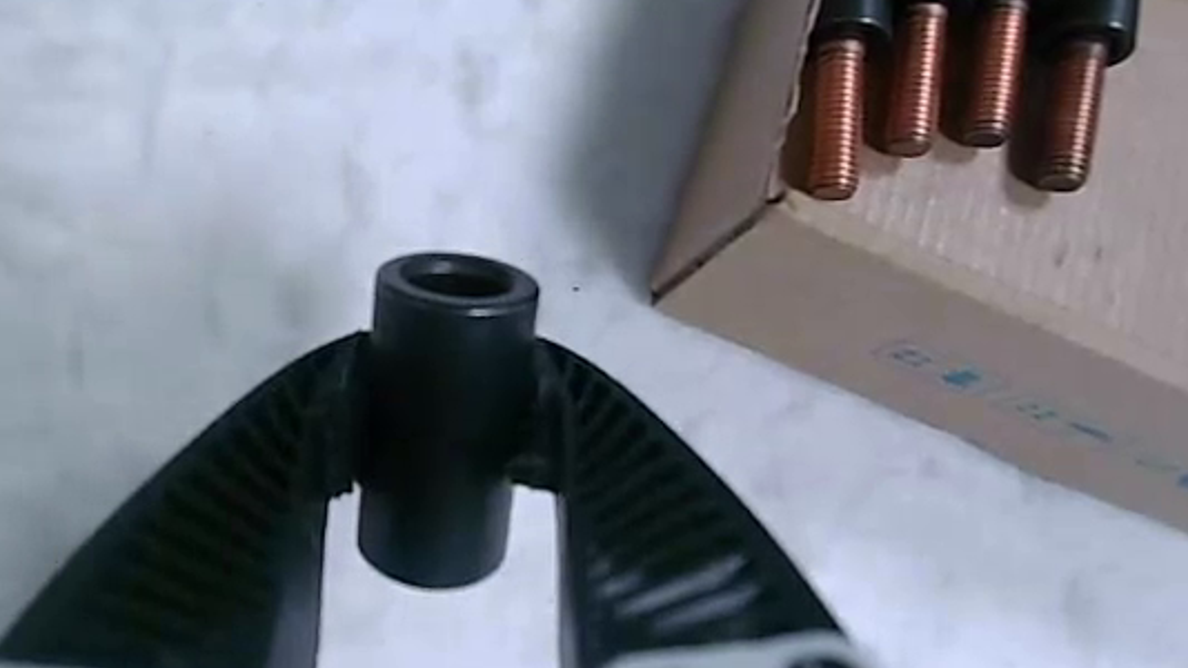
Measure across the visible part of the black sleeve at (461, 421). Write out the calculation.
Real size ≈ 2.1 cm
Opposite edges: (364, 417), (530, 424)
Size in pixels = √((530 - 364)² + (424 - 417)²) = 166 px
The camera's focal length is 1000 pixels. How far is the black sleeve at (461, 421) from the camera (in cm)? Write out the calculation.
Distance = focal length × real size / size in pixels = 1000 × 2.1 / 166 = 12.7 cm
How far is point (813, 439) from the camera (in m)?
0.183
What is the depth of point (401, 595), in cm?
16.3
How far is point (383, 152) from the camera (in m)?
0.194
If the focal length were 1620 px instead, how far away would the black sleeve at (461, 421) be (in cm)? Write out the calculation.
Distance = focal length × real size / size in pixels = 1620 × 2.1 / 166 = 20.5 cm
